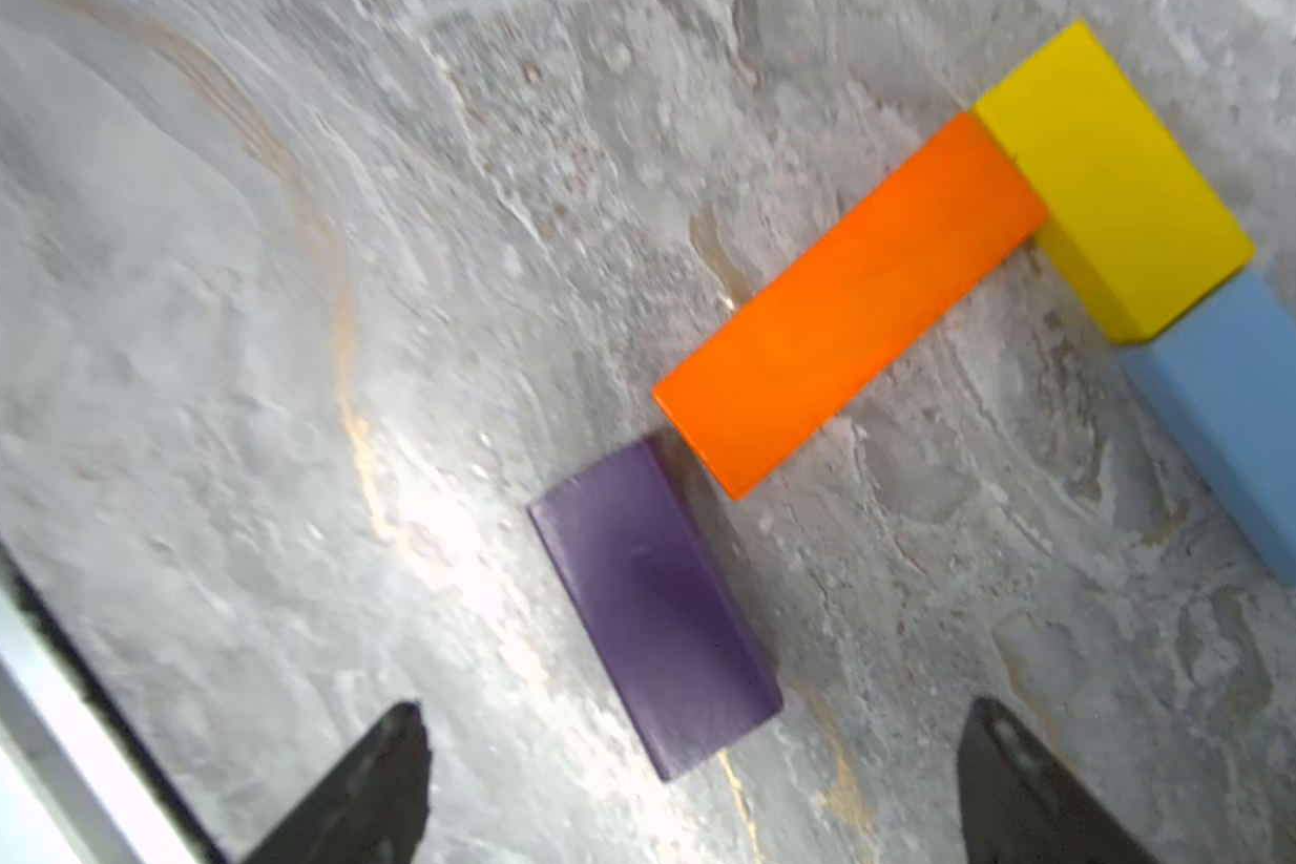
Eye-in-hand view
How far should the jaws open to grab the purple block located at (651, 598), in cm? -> ~2.9 cm
